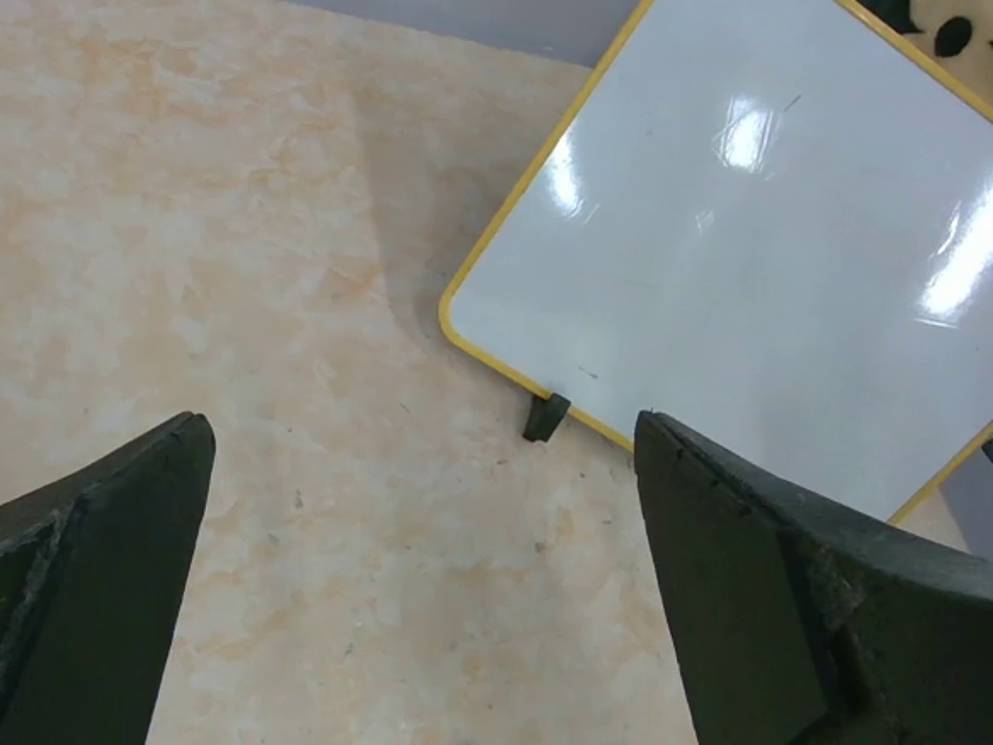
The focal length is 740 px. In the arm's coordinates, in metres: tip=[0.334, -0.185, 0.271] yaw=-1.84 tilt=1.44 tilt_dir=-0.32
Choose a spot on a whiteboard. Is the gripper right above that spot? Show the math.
Whiteboard: at (791, 259)
Spot straight below the gripper: (200, 638)
Gap right in the image: about 0.286 m
Gap up in the image: about 0.209 m
Image right, in the arm's axes = (cos(yaw), sin(yaw)) = (cos(-1.84), sin(-1.84)) = (-0.266, -0.964)
Image up, in the arm's axes = (-sin(yaw), cos(yaw)) = (0.964, -0.266)
Move = gap right * image right + gap up * image up = 0.286 * (-0.266, -0.964) + 0.209 * (0.964, -0.266) = (0.125, -0.331) m
Goal = tip + move = (0.334, -0.185) + (0.125, -0.331) = (0.459, -0.516) m
Length of the move = sqrt(0.125^2 + (-0.331)^2) = 0.354 m
Lined up (within 0.02 m)? 0.354 >= 0.02, so no
